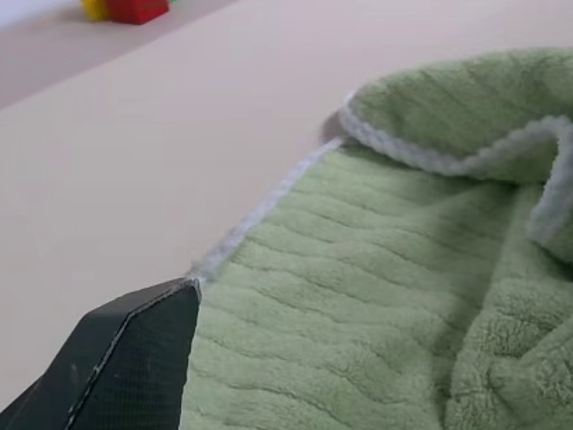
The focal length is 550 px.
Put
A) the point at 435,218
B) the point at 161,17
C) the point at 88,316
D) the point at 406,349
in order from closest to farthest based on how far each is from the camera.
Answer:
the point at 88,316 < the point at 406,349 < the point at 435,218 < the point at 161,17

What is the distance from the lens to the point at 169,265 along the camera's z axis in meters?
0.23

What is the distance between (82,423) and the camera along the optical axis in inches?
2.41

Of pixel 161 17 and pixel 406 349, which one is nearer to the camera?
pixel 406 349

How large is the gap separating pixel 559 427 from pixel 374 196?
0.449ft

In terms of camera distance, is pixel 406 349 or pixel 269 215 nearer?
pixel 406 349

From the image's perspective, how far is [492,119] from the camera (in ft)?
0.71

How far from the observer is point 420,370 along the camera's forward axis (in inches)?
6.54

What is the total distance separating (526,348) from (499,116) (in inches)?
4.05

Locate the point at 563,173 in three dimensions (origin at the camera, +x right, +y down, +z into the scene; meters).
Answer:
(0.089, -0.013, 0.169)

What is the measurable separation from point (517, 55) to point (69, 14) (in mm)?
513

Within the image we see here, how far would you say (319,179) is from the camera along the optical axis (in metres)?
0.27

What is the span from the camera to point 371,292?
20.0cm

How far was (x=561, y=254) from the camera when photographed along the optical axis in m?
0.17

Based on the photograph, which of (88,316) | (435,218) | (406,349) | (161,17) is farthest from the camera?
(161,17)

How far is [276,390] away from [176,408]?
8.9 cm

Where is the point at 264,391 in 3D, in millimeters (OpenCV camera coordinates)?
(-7, 56, 172)

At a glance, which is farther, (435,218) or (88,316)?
(435,218)

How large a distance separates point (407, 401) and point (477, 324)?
32 mm

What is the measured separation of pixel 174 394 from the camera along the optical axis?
0.09m

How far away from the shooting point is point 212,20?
19.67 inches

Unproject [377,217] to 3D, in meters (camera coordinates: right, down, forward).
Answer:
(0.039, 0.001, 0.236)

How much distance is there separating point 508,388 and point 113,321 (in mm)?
114
